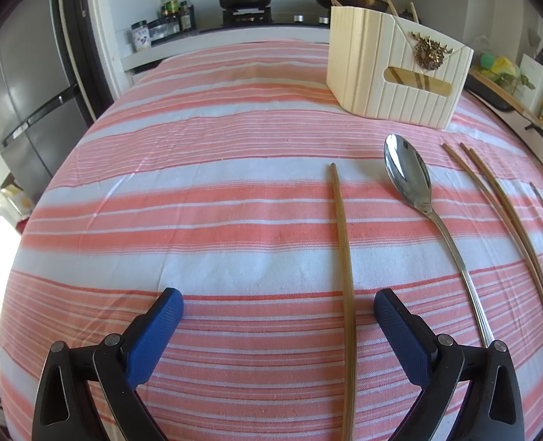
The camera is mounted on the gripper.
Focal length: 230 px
From the camera's viewpoint, the farther of the spot at x=408, y=262 and the spot at x=142, y=167 is the spot at x=142, y=167.
The camera's distance to the spot at x=217, y=71 comes out to 332 mm.
Along the camera's viewing axis, the spot at x=127, y=222 is 140 mm out.
Comparing the spot at x=442, y=234 with the spot at x=294, y=148, the nearer to the camera is the spot at x=442, y=234.
The estimated distance from the spot at x=294, y=148 to the spot at x=127, y=222 is 141 mm.
In camera coordinates, the spot at x=327, y=243 has a depth of 126 mm.
From the spot at x=217, y=71 to the spot at x=327, y=243 it is 368 mm.
